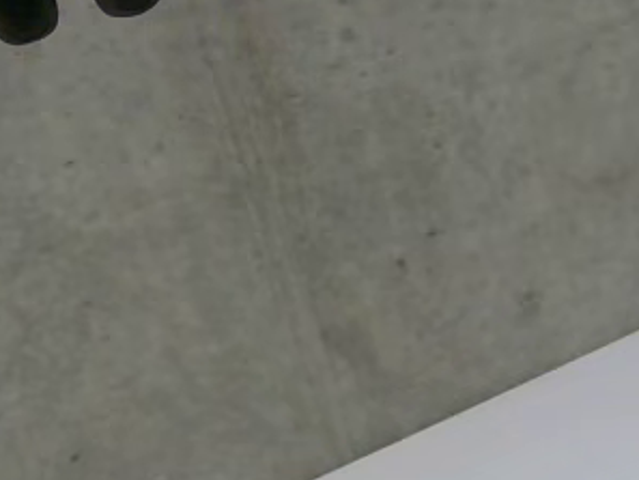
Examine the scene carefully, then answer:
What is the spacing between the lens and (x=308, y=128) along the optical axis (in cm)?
71.2

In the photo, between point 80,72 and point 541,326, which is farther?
point 541,326

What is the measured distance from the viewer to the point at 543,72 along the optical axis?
0.777 meters

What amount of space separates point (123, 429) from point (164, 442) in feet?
0.114

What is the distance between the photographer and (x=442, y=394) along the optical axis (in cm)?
77.1

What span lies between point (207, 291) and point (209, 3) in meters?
0.229

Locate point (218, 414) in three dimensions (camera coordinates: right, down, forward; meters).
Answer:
(-0.083, 0.145, 0.707)

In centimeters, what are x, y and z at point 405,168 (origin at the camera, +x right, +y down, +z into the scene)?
(7.6, -6.2, 74.2)

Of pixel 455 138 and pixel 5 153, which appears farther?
pixel 455 138

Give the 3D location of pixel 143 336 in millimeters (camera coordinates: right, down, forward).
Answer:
(-139, 78, 682)

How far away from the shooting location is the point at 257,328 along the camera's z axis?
2.332 feet

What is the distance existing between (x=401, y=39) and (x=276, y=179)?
0.164m

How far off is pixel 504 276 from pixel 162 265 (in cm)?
31.4

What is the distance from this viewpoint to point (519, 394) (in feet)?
2.527

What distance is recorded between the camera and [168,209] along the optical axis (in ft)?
2.237

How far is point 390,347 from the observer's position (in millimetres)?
751

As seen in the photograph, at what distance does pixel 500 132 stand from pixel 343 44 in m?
0.168

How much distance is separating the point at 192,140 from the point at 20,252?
0.508 ft

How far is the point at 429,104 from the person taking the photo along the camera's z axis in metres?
0.743

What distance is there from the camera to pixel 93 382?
0.673 metres
